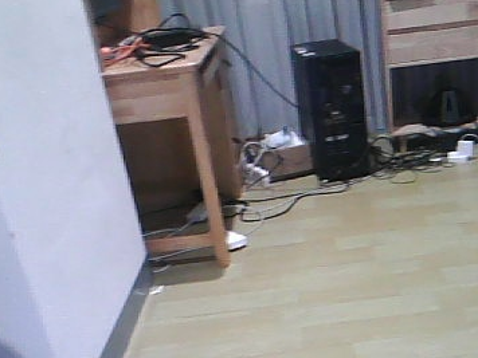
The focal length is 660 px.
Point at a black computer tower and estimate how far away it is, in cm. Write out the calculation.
Pixel: (325, 66)
Edge pixels: (324, 40), (340, 180)
Apparent size = √((340 − 324)² + (180 − 40)²) = 141 px
True size ≈ 67.1 cm
Distance from the camera = focal length × true size ÷ apparent size = 660 × 67.1 ÷ 141 = 314.1 cm
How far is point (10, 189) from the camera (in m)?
1.368
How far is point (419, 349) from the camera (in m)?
1.796
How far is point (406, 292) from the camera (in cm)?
210.0
